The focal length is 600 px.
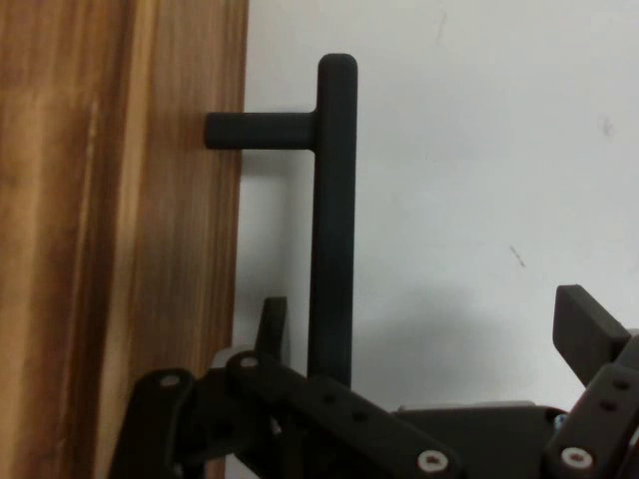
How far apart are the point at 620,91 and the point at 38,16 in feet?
0.747

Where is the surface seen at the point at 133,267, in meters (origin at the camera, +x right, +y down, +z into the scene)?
(-0.048, 0.008, 0.157)

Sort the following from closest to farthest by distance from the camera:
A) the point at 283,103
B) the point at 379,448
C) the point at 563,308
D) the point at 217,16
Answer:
1. the point at 379,448
2. the point at 563,308
3. the point at 217,16
4. the point at 283,103

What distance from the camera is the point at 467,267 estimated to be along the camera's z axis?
0.257 m

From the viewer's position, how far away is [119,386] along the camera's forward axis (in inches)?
5.92

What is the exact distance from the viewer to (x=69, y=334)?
0.469 ft

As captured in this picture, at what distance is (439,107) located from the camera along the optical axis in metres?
0.270

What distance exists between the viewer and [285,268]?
0.871 feet

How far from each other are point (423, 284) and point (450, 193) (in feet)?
0.138

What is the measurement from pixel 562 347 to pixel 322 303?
0.075 metres

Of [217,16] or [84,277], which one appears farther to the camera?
[217,16]

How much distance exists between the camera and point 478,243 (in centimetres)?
25.8

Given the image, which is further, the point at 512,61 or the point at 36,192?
the point at 512,61

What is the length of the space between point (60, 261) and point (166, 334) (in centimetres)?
4.5

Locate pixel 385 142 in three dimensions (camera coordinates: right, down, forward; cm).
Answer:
(2.9, -4.3, 27.0)

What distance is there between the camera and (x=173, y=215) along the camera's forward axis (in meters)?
0.186

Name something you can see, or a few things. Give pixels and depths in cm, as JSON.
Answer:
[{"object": "handle bar", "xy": [331, 221], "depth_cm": 20.7}]

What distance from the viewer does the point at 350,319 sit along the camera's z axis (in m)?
0.203
